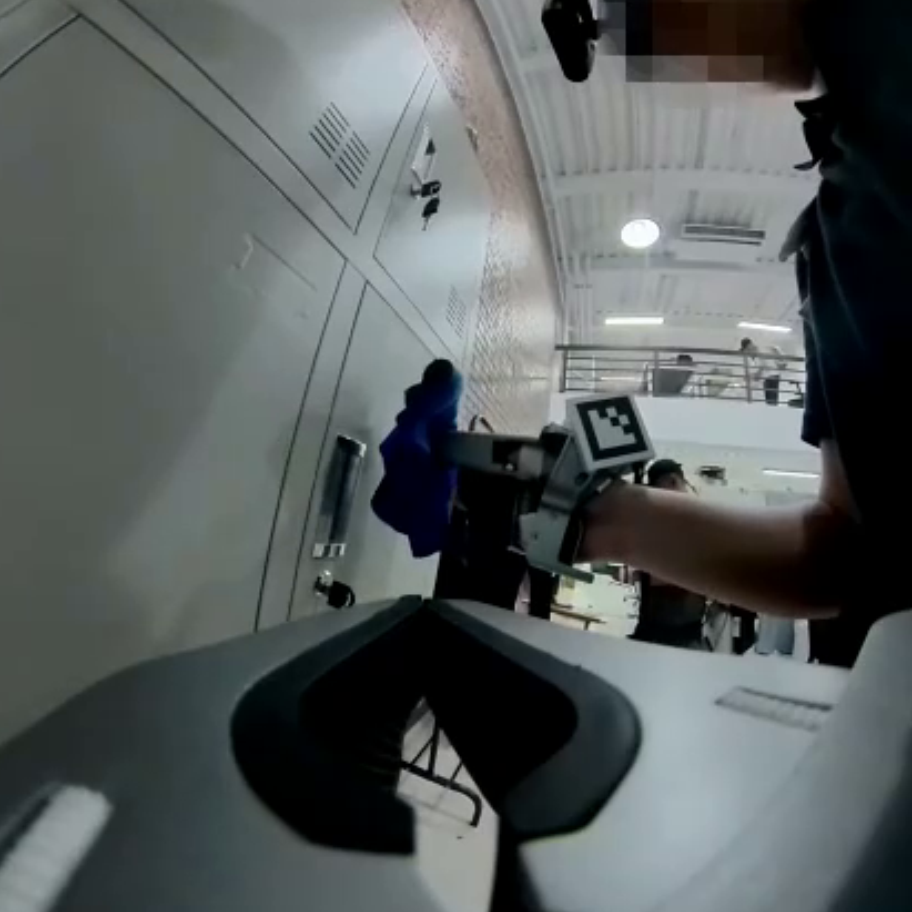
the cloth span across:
6.9cm
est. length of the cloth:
15.9cm
